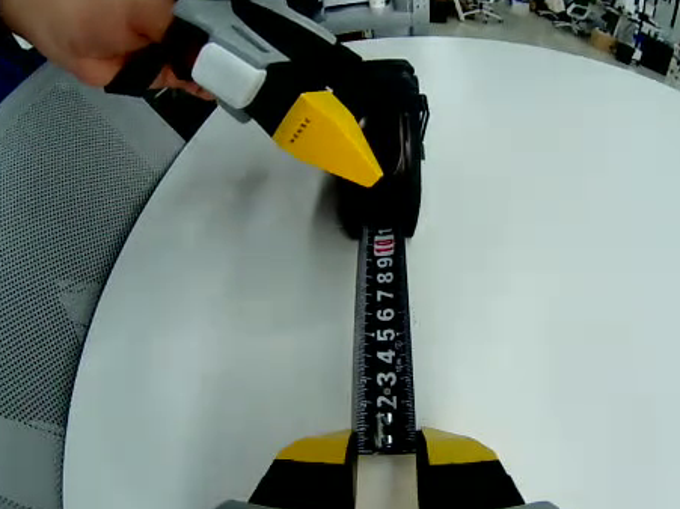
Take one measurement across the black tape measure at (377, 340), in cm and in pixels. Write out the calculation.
Physical span ≈ 2.3 cm
Endpoints: (355, 341), (410, 339)
Span in pixels = √((410 − 355)² + (341 − 339)²) = 55 px
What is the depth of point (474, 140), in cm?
23.0
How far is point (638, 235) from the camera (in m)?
0.171
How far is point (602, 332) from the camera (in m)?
0.140
